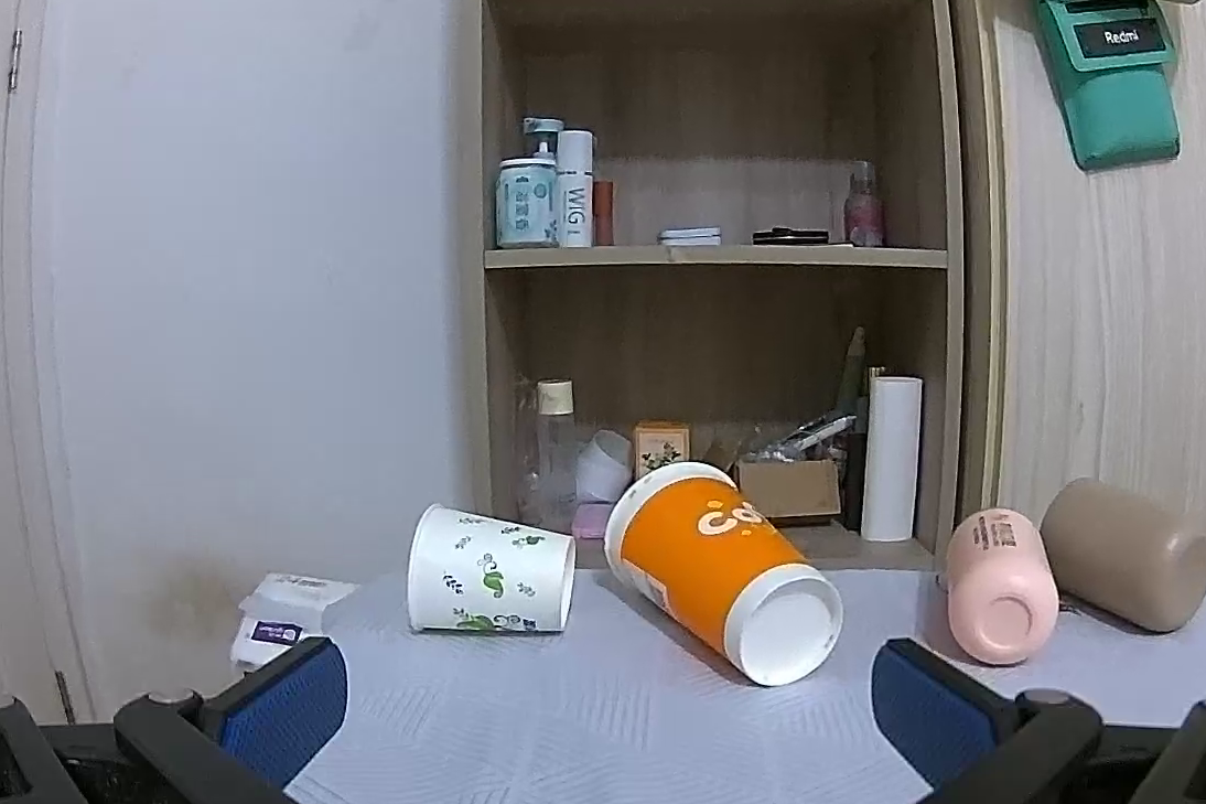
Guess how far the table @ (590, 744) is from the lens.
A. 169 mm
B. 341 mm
B.
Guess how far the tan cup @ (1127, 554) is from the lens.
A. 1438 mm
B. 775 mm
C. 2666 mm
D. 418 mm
D.
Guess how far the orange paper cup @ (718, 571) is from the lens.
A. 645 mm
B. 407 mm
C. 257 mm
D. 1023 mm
B.
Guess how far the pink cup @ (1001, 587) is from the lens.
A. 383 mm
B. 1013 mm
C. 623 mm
A.
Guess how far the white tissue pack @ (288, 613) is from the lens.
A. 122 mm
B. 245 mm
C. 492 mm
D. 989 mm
D.
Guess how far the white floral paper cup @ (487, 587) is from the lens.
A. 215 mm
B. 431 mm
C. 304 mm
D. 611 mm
B.
